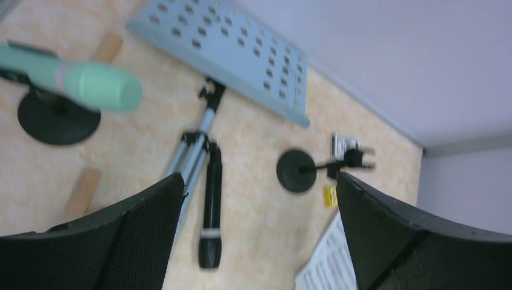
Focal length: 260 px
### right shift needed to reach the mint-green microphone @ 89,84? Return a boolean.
False

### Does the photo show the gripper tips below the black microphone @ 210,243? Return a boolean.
False

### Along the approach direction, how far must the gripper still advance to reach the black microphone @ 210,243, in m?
0.090

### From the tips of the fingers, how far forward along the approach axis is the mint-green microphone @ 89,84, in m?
0.110

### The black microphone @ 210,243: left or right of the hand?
left

